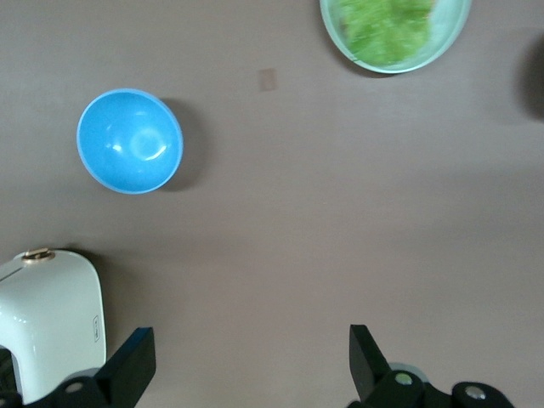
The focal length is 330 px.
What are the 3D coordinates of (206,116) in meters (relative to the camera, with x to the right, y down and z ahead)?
(-0.099, -0.133, 0.477)

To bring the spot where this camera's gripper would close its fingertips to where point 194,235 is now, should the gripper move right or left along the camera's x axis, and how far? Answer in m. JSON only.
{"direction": "left", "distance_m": 0.116}

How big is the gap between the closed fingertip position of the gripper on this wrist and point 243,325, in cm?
41.8

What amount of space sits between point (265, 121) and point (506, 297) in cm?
50.8

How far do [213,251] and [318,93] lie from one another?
288mm

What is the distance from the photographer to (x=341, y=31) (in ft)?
1.446

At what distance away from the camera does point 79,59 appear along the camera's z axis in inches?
17.84

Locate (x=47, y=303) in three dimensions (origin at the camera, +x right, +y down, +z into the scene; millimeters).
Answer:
(-287, 121, 411)

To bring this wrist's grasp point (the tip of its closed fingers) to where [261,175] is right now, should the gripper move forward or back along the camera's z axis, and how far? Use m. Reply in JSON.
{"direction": "forward", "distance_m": 0.335}

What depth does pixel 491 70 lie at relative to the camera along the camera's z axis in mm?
477

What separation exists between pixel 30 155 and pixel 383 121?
0.524 meters

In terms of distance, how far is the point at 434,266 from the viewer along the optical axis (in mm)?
545

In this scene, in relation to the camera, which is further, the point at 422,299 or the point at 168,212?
the point at 422,299

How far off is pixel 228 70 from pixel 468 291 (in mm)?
530

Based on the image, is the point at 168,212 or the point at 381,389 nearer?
the point at 381,389

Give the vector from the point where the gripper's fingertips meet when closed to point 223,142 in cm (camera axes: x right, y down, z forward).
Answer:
(-6.4, -15.9, 32.2)

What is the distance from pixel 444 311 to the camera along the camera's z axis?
0.565 m

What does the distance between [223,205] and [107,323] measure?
284 mm

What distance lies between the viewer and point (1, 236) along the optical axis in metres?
0.505

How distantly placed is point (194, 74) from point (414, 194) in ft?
1.234

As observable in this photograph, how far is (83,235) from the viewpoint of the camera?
51.0 cm

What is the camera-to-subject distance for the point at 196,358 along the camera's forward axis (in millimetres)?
568

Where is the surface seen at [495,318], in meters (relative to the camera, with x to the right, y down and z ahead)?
(0.389, 0.194, 0.573)

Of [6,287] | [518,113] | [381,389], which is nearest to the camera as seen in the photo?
[381,389]

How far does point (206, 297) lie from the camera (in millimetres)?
542

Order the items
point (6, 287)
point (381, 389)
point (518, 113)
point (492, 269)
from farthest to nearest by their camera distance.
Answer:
1. point (492, 269)
2. point (518, 113)
3. point (6, 287)
4. point (381, 389)
